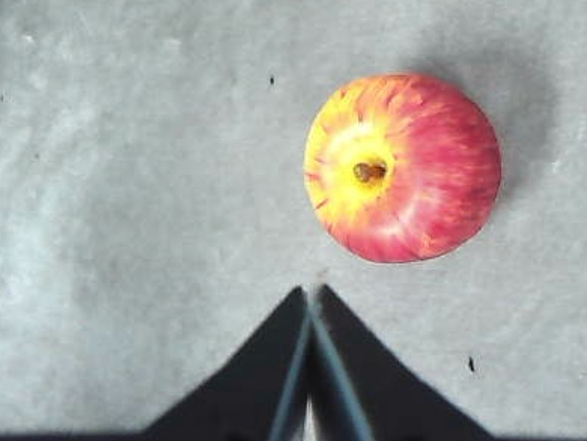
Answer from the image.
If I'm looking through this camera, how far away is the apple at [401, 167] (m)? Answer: The camera is 0.235 m from the apple at [401, 167].
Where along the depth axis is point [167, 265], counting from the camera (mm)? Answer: I'd say 378 mm.
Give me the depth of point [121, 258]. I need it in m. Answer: Somewhere near 0.397 m.
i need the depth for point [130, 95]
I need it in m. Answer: It's about 0.396 m away.
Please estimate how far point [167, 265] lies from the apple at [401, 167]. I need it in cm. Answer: approx 18.3 cm
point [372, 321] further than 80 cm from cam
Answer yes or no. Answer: no
